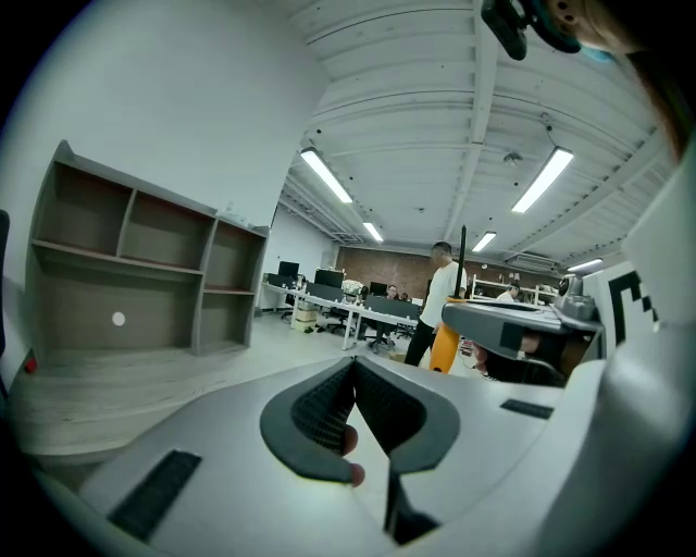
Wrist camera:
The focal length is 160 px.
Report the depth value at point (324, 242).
~5275 mm
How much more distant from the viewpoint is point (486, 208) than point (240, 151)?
~1659 mm
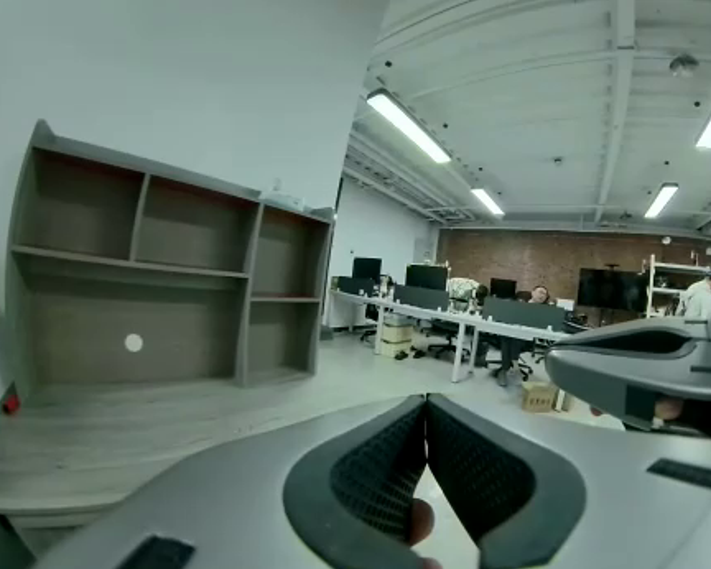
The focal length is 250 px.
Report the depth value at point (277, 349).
~936 mm
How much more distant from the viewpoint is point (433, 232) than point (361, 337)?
~1345 mm
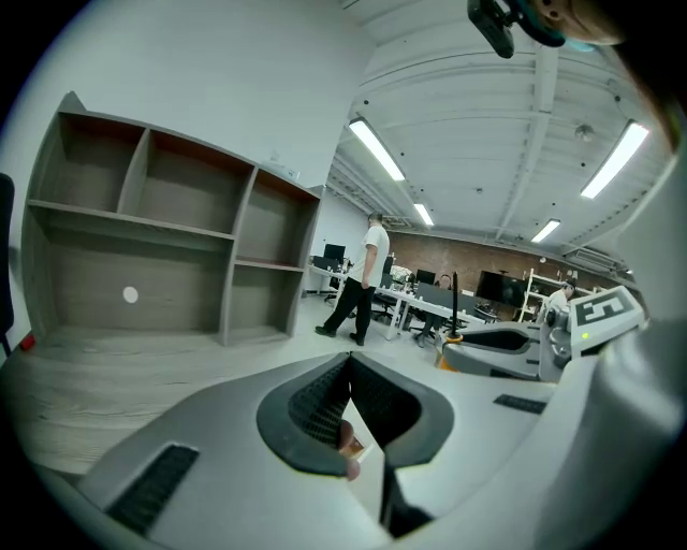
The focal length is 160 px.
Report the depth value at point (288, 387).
~64 mm
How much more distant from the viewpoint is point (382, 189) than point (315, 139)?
~2755 mm
